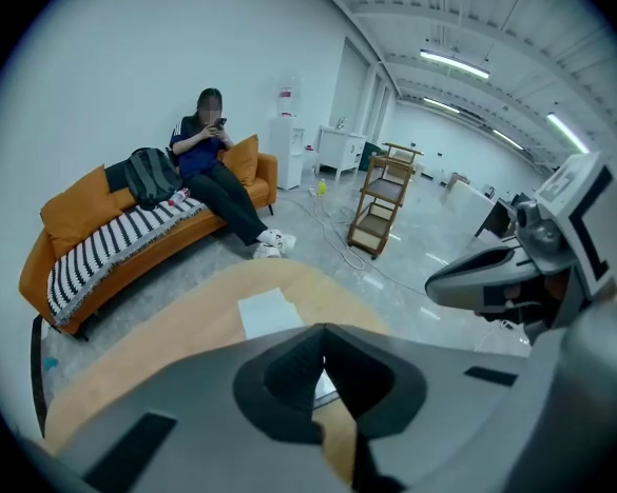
Camera distance of pixel 389,243, in meters?
Answer: 1.35 metres.
Need depth of pixel 286,277 from the camera. Give it in meters.
Answer: 0.41 metres.
what is distance of pixel 211,143 to the camera
Give it in meters.
Answer: 1.01 metres.
How much is the distance from pixel 352,218 to pixel 211,143, in meters?
Answer: 1.44 metres.
